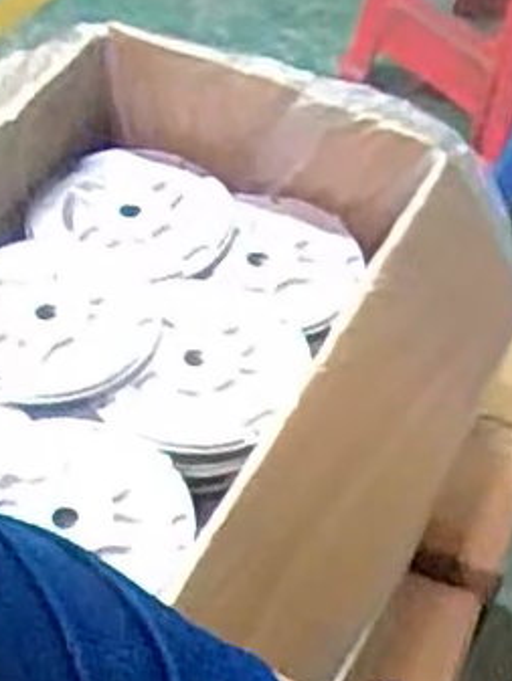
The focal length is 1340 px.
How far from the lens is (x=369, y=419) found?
74.7 centimetres

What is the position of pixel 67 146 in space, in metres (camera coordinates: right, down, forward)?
(-0.131, -0.134, 0.940)

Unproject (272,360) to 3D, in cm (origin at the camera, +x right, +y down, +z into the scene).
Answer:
(1.0, 1.3, 83.7)

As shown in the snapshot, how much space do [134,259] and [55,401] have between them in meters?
0.134

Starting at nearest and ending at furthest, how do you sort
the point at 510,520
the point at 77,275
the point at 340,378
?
the point at 340,378 → the point at 77,275 → the point at 510,520

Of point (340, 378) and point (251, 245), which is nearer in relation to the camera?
point (340, 378)

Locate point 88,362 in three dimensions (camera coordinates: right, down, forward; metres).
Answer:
(-0.101, 0.013, 0.805)

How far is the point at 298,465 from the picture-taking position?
2.434 feet

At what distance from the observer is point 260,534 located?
2.407 feet

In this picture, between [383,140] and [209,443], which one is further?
[383,140]

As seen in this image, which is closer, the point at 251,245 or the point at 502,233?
the point at 502,233

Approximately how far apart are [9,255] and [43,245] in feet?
0.091

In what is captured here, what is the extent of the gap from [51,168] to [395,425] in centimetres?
33.2

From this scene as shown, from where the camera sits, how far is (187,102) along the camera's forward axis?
0.944m

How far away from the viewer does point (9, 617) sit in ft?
0.896

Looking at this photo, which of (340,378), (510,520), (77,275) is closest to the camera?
(340,378)

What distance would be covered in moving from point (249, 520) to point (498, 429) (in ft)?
1.074

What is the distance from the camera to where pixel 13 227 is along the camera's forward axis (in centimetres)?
88.0

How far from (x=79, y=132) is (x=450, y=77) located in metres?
1.206

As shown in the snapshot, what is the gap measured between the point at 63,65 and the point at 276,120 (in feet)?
0.481

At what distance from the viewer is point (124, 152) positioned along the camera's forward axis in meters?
0.939

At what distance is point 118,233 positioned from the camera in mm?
898

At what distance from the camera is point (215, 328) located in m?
0.841
